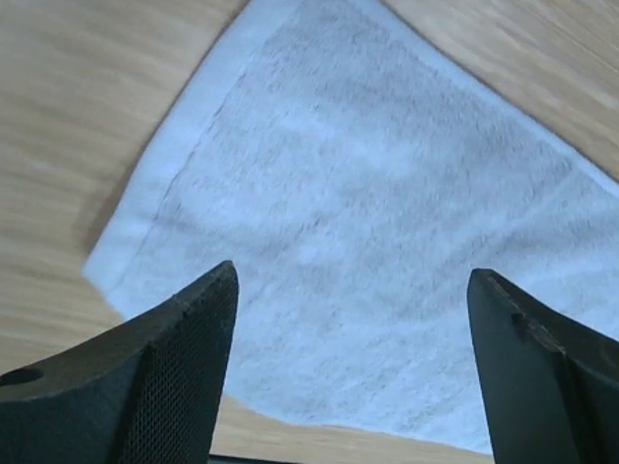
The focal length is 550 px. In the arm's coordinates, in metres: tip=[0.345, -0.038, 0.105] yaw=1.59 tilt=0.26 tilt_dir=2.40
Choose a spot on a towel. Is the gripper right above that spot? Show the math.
Towel: at (330, 155)
Where the gripper would land: (318, 114)
Gap right in the image ≈ 0.005 m
Gap up in the image ≈ -0.021 m
Image right, in the arm's axes = (cos(yaw), sin(yaw)) = (cos(1.59), sin(1.59)) = (-0.019, 1.000)
Image up, in the arm's axes = (-sin(yaw), cos(yaw)) = (-1.000, -0.019)
Move = gap right × image right + gap up × image up = 0.005 × (-0.019, 1.000) + (-0.021) × (-1.000, -0.019) = (0.021, 0.005) m
Target = tip + move = (0.345, -0.038) + (0.021, 0.005) = (0.366, -0.033) m
Distance to move = √(0.021² + 0.005²) = 0.022 m
Lined up (within 0.02 m)? 0.022 ≥ 0.02, so no
